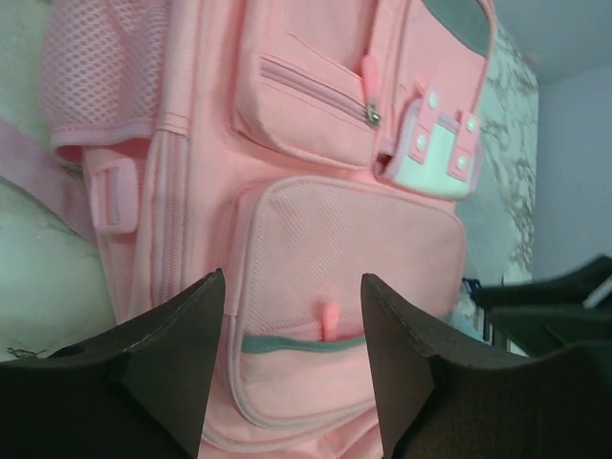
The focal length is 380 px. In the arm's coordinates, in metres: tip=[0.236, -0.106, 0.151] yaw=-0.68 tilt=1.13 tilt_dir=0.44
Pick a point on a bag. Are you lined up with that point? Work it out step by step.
Bag: pixel (316, 115)
Going straight down, the gripper lands at: (232, 278)
Offset right in the image ≈ 0.038 m
Offset up in the image ≈ 0.086 m
Image right, in the arm's axes = (cos(yaw), sin(yaw)) = (cos(-0.68), sin(-0.68)) = (0.778, -0.629)
Image up, in the arm's axes = (-sin(yaw), cos(yaw)) = (0.629, 0.778)
Move = offset right * image right + offset up * image up = 0.038 * (0.778, -0.629) + 0.086 * (0.629, 0.778) = (0.084, 0.043) m
Target = tip + move = (0.236, -0.106) + (0.084, 0.043) = (0.320, -0.063) m
Distance to move = sqrt(0.084^2 + 0.043^2) = 0.094 m
Lined up (within 0.02 m)? 0.094 >= 0.02, so no
